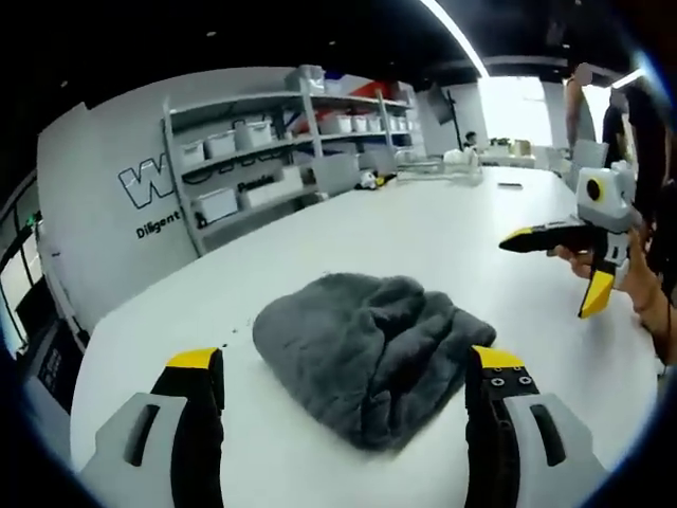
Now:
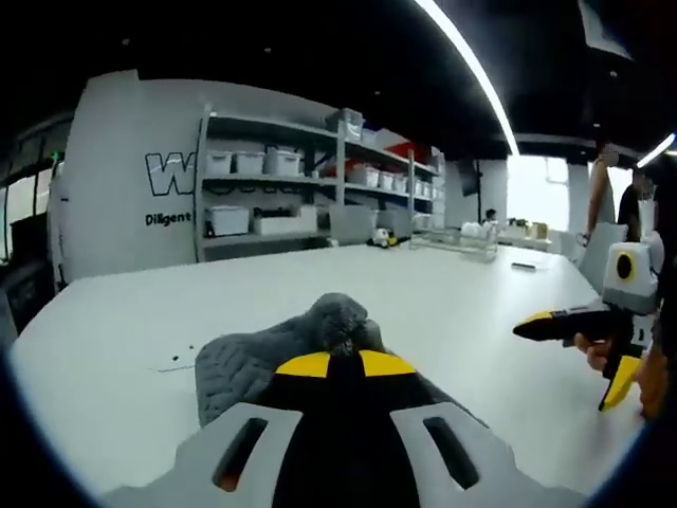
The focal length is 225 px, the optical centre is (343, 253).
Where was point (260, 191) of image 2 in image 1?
[239, 166]
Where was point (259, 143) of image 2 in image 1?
[225, 122]
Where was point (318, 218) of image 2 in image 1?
[302, 176]
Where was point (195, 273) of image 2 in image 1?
[205, 266]
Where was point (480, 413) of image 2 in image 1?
[486, 320]
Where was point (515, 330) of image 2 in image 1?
[501, 246]
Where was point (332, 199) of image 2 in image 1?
[311, 154]
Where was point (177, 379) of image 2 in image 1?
[231, 359]
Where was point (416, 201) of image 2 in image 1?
[393, 137]
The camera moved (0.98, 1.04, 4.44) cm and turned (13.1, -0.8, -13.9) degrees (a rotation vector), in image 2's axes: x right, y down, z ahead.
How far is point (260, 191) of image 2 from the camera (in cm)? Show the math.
Match in image 1: (239, 166)
Lens distortion: too large to triangulate
Depth ~ 247.0 cm
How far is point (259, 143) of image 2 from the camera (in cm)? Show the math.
Match in image 1: (225, 122)
Lens distortion: too large to triangulate
Depth ~ 233.3 cm
